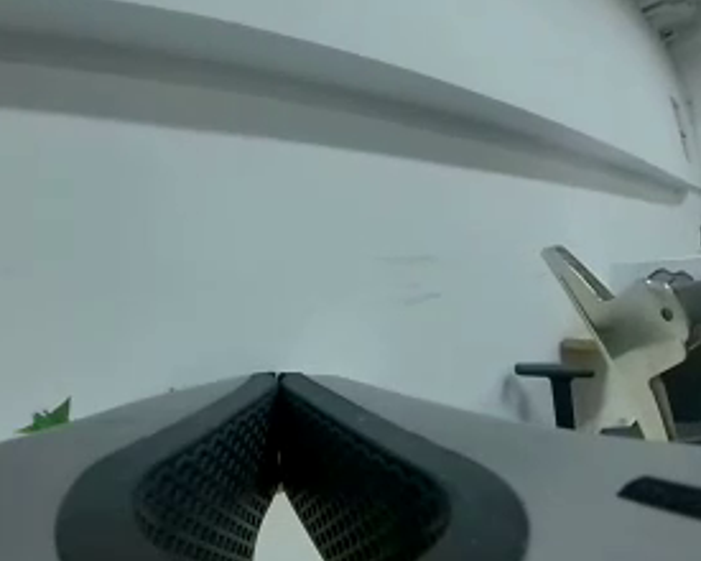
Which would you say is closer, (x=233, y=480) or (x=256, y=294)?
(x=233, y=480)

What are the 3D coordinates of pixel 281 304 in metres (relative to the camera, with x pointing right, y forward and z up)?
(-0.142, 0.811, -0.053)

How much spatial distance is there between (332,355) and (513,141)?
1.026 m

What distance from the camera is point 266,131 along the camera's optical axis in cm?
78.0

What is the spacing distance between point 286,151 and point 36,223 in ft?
1.752

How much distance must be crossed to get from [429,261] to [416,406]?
981 millimetres

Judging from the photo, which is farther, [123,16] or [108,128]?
[108,128]

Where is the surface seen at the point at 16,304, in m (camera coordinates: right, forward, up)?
(-0.559, 0.520, -0.074)

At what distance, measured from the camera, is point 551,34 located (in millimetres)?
1312

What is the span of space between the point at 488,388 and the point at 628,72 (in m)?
2.118

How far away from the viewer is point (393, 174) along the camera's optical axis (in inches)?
38.96

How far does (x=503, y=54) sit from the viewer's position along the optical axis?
3.483 ft

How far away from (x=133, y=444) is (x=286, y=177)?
31.07 inches

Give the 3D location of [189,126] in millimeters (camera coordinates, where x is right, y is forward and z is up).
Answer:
(-321, 681, 304)

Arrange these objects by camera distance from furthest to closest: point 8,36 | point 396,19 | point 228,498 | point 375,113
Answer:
point 375,113
point 396,19
point 8,36
point 228,498

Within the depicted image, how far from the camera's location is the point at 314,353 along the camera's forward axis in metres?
0.857

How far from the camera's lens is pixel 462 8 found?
96.2 centimetres

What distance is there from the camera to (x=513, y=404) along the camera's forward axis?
129.5cm

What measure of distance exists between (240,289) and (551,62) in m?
1.393

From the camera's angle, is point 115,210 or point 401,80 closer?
point 115,210

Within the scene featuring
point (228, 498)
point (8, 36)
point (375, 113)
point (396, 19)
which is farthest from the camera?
point (375, 113)

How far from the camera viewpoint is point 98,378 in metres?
0.606

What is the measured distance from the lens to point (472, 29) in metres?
0.977
